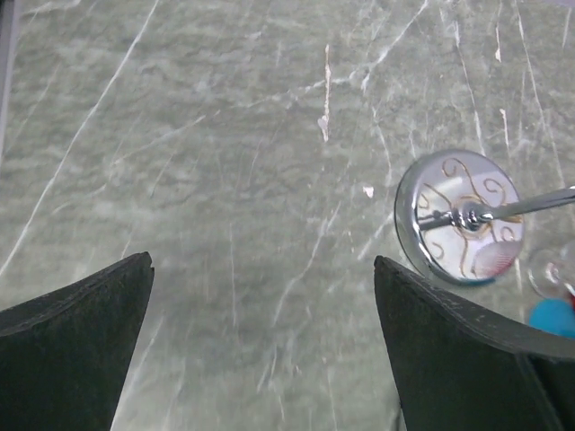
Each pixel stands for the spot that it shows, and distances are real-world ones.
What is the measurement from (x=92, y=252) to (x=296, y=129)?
0.698 ft

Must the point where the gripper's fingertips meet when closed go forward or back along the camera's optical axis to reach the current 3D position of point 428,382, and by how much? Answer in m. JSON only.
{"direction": "back", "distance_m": 0.053}

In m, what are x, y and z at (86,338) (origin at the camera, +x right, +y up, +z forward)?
(-0.051, -0.031, 0.097)

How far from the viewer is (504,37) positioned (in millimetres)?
478

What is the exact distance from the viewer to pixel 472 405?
0.075 m

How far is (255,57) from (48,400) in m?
0.355

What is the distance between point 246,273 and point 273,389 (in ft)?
0.337

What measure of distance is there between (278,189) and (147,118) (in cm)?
13.3

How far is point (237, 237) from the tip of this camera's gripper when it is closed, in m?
0.199

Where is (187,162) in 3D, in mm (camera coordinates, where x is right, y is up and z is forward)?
(-89, 47, 342)

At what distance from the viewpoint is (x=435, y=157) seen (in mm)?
400

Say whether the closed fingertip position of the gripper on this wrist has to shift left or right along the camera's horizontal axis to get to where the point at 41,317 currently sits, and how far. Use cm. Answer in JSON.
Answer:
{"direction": "left", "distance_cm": 4.4}

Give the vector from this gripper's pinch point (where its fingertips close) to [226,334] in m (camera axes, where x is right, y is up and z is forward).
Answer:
(-0.042, -0.083, 0.181)

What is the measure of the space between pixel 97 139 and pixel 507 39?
48.1cm

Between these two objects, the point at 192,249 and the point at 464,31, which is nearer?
the point at 192,249

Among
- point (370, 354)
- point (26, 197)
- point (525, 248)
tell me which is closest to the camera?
point (26, 197)

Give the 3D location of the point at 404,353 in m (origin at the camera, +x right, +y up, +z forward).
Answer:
(0.034, -0.040, 0.113)

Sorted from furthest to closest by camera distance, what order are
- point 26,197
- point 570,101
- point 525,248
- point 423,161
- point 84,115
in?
point 570,101 → point 525,248 → point 423,161 → point 84,115 → point 26,197

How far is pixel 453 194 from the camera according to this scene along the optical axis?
0.392 meters

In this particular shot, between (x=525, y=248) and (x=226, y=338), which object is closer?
(x=226, y=338)

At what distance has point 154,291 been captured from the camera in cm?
31.8

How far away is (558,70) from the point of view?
49.6 cm

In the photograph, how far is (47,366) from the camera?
8.0cm

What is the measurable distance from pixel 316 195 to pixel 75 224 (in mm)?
212

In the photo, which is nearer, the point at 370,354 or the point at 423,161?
the point at 370,354

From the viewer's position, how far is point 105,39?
1.109ft

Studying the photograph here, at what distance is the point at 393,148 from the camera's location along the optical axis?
407 millimetres
